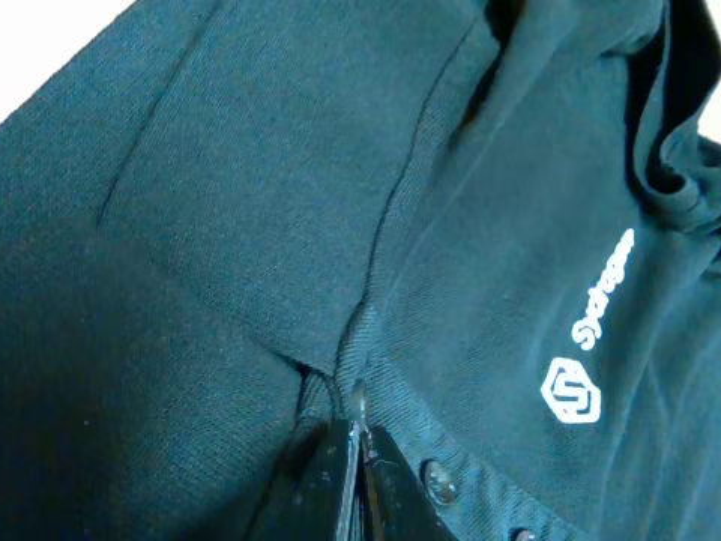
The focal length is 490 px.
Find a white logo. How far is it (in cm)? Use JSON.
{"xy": [568, 391], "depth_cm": 17.4}
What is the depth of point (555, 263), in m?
0.185
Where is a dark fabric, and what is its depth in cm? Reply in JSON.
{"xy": [311, 196], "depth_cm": 12.5}
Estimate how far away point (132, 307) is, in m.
0.096
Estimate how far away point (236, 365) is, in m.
0.104
